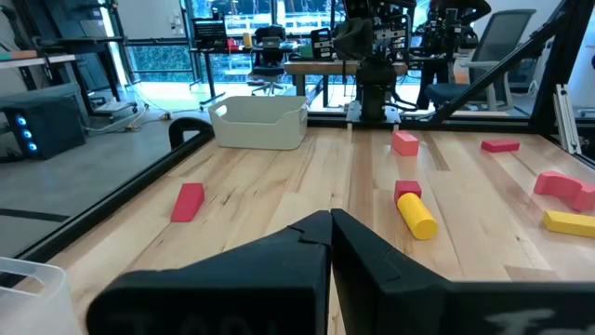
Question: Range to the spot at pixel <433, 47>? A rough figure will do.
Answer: 2.2 m

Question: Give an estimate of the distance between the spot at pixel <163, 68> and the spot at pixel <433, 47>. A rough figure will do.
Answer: 4.2 m

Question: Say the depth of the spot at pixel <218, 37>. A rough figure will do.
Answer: 4.3 m

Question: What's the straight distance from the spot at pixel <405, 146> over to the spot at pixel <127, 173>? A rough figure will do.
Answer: 2.6 m

